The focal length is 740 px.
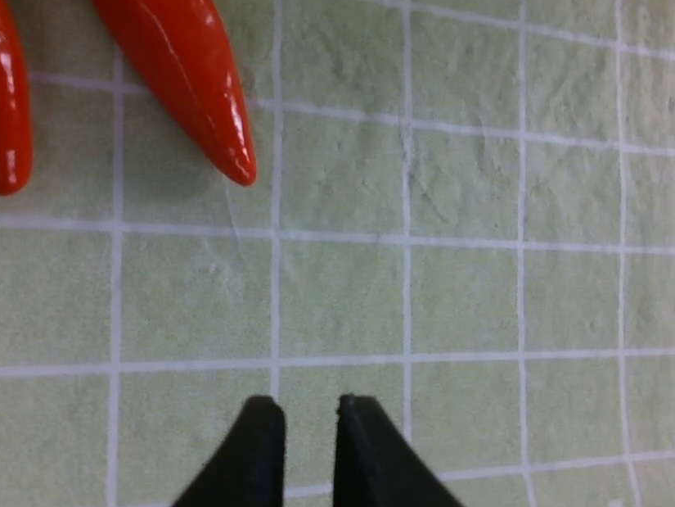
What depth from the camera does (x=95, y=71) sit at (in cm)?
20.4

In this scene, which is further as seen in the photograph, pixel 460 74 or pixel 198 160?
pixel 460 74

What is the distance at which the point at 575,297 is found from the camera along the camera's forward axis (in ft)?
0.92

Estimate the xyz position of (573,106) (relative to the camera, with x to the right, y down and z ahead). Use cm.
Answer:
(8.9, -5.5, 28.6)

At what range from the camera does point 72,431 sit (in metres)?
0.20

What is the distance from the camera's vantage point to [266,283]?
0.735 feet

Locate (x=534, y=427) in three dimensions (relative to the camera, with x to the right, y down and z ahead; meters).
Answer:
(0.070, 0.062, 0.267)

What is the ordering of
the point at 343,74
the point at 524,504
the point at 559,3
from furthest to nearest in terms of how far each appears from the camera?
the point at 559,3 > the point at 524,504 > the point at 343,74

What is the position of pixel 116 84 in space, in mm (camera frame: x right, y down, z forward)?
(-62, -48, 207)

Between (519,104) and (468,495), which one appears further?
(519,104)

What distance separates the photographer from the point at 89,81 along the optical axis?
0.20m

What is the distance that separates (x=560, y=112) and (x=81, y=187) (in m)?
0.18

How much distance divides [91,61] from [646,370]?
0.760 feet

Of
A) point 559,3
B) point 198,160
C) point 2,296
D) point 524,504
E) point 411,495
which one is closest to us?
point 411,495

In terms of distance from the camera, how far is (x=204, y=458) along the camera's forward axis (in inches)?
8.36

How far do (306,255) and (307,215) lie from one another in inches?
0.51

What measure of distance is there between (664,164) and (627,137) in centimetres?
2.1

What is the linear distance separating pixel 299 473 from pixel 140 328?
6.7 cm

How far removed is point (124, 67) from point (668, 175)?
21.8 centimetres

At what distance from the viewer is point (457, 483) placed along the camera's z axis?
25.0 cm

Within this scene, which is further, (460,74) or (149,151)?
(460,74)

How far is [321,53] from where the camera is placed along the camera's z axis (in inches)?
9.33

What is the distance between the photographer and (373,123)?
244mm
